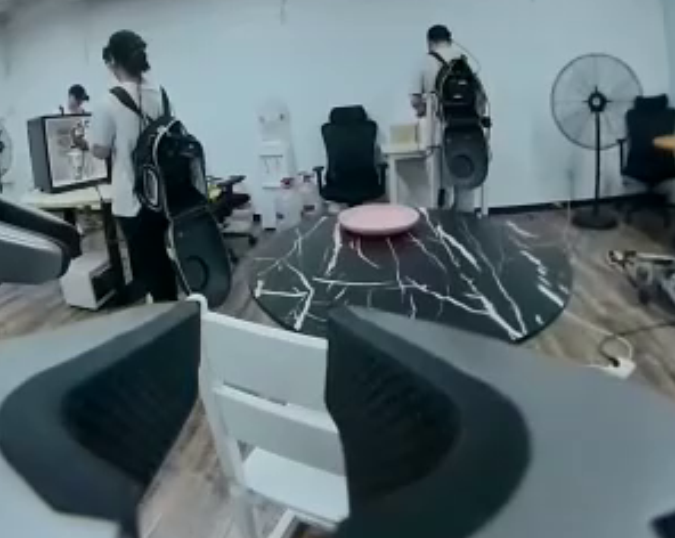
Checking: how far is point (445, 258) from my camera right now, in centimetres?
~87.4 cm
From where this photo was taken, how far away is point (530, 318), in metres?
~0.630 m
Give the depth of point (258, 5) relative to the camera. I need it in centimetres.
~261.5 cm
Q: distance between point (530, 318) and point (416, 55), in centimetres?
~294.9 cm
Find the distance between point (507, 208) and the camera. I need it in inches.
~129.4 in
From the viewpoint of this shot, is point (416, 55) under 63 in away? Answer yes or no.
No
